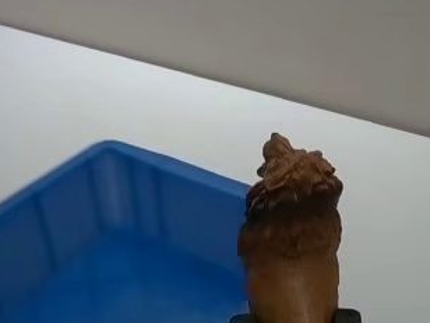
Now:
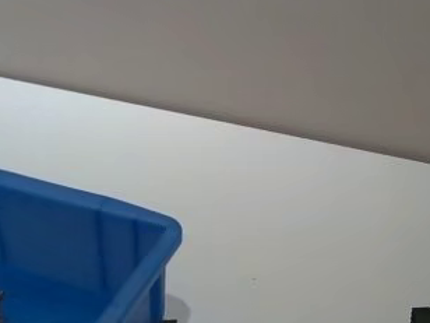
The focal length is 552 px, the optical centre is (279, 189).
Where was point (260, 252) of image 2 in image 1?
[397, 254]
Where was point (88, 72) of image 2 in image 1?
[242, 66]
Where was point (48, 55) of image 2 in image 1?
[207, 49]
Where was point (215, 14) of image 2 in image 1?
[369, 14]
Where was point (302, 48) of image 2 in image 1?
out of view
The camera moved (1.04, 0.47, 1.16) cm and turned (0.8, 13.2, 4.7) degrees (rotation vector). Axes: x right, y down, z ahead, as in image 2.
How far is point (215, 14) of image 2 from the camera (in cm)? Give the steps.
Match in image 1: (369, 14)
Lens distortion: small
Corrected for the turn = (369, 14) rotated by (-0.8, -13.2, -4.7) degrees = (227, 22)
Shift in x = 227 - 215 = 12 px
Pixels from centre = 227 - 279 = -52 px
Depth = (focal length * move right - pixels from centre * move ahead) / shift = (552 * 1.04 - (-52) * 1.16) / 12 = (574.08 - (-60.32)) / 12 = 634.4 / 12 = 52.9 cm
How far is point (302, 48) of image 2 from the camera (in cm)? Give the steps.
Match in image 1: out of view, so can't triangulate
Depth ≈ 51.9 cm
